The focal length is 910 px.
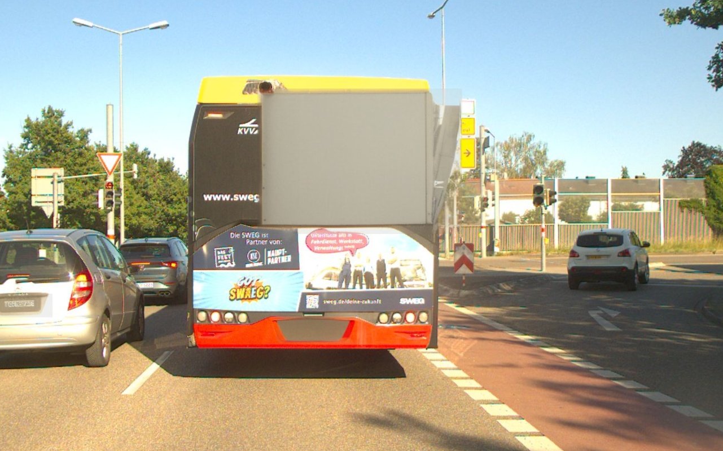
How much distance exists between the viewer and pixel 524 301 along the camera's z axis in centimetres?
2069

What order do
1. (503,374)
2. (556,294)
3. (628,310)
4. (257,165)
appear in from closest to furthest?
1. (257,165)
2. (503,374)
3. (628,310)
4. (556,294)

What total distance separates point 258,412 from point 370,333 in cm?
170

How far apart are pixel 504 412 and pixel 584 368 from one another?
3.02m

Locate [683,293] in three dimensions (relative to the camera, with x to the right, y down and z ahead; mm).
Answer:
(8001, 1629, 23038)

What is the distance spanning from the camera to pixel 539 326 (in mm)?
15525

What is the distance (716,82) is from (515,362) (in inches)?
287

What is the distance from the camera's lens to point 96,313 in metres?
10.4

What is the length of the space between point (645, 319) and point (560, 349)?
5.21 meters

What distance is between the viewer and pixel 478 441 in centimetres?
695

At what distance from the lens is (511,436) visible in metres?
7.11

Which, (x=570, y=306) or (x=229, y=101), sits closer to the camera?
(x=229, y=101)

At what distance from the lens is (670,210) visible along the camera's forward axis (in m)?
67.1

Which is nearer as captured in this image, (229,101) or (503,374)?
(229,101)

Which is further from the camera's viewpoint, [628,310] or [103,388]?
[628,310]

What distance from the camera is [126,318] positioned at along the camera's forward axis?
1190 cm

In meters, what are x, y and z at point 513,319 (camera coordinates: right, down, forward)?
(2.76, 1.64, 16.68)

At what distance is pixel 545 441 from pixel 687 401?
2577 millimetres

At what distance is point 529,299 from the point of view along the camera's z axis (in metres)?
21.4

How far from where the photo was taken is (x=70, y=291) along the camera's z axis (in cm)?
1015

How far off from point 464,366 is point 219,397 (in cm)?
337

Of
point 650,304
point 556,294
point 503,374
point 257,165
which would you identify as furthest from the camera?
point 556,294

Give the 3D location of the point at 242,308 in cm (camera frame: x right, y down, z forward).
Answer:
(-118, 79, 899)
